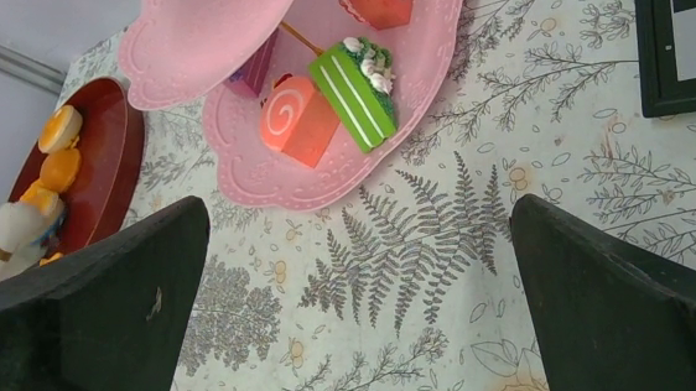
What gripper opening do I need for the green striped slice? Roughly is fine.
3cm
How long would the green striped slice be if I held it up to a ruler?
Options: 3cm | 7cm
7cm
